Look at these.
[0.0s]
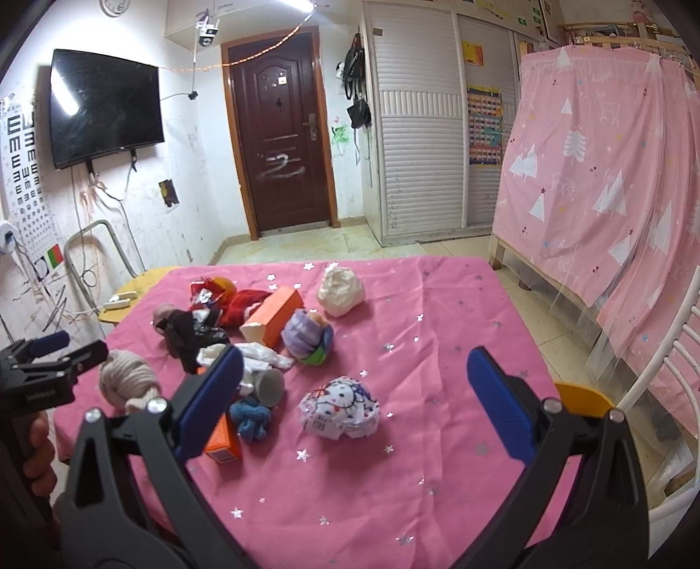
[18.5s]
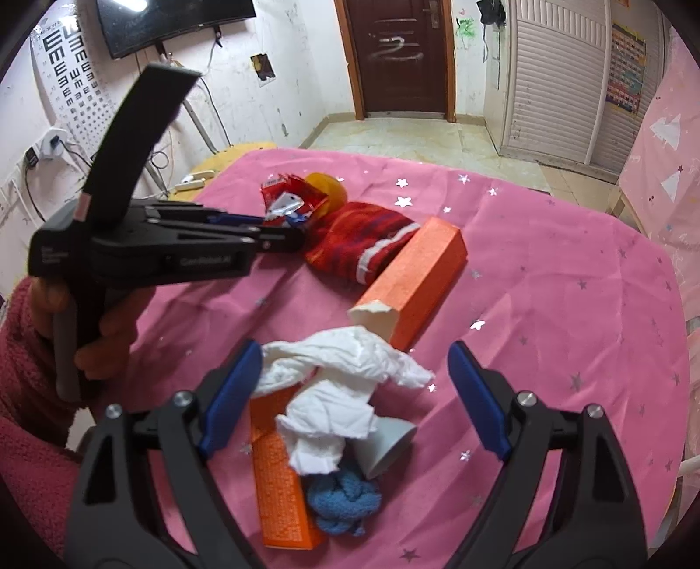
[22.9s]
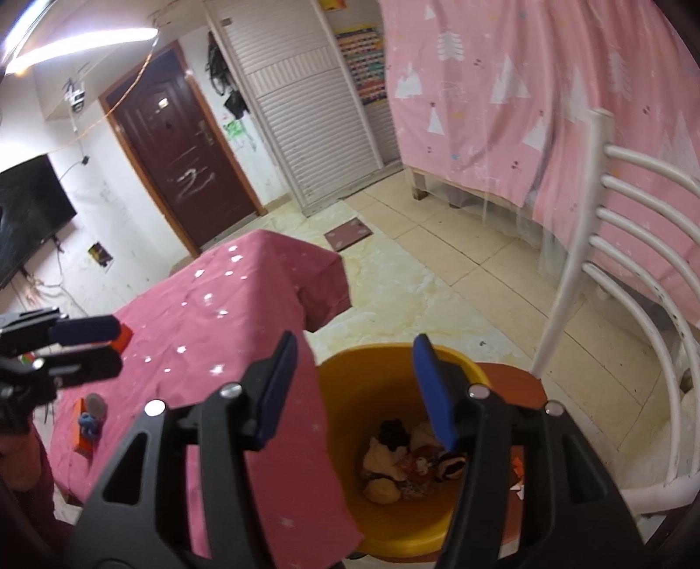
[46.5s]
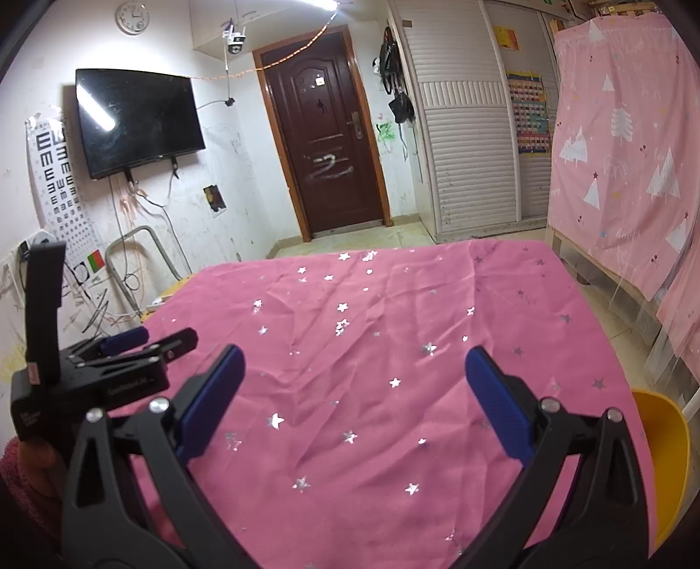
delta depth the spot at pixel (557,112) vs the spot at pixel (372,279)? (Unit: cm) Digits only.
70.6

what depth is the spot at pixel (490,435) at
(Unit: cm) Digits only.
12.2

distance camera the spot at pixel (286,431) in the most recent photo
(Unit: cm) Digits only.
15.6

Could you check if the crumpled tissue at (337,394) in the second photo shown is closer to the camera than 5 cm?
No.

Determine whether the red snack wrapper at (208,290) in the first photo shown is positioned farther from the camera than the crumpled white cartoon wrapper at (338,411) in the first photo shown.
Yes.

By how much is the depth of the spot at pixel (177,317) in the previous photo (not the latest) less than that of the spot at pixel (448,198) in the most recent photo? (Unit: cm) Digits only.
156.7

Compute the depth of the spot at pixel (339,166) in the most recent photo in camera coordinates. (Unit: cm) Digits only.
237.7

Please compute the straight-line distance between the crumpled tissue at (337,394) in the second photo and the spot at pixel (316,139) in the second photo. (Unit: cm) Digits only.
230.7

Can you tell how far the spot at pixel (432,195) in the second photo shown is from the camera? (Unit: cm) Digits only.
22.6

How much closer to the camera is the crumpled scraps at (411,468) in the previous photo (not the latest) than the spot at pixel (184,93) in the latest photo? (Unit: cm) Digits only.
82.2

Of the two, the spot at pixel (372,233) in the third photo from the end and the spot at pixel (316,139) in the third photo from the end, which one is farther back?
spot at pixel (316,139) in the third photo from the end

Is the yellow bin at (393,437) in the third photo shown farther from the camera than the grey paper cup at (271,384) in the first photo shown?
Yes.

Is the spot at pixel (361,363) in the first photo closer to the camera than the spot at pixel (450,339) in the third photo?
Yes.

